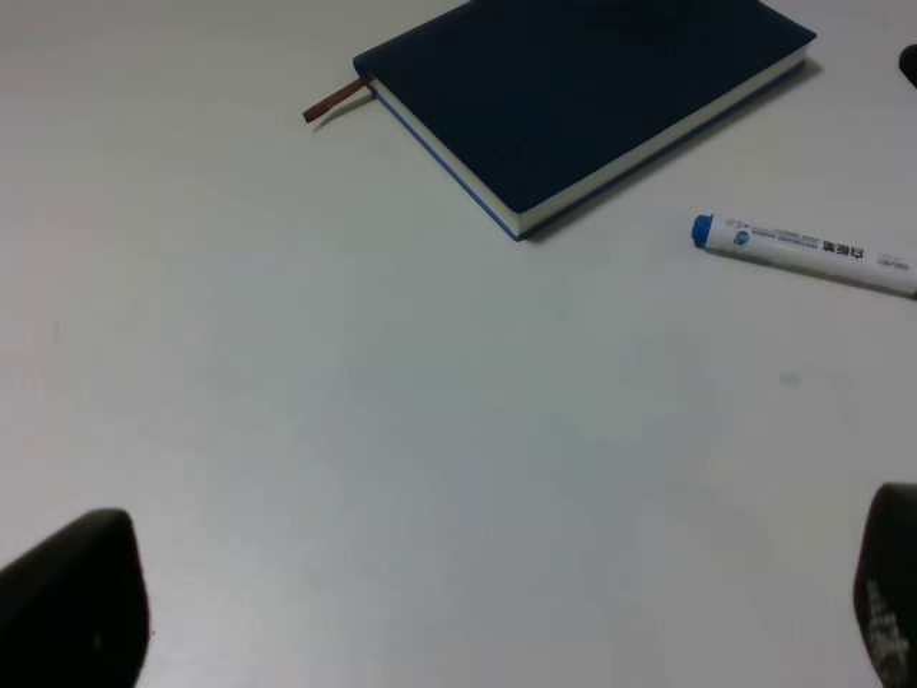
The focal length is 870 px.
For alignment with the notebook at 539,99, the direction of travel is right.
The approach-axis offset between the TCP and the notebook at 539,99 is 38.8 centimetres.
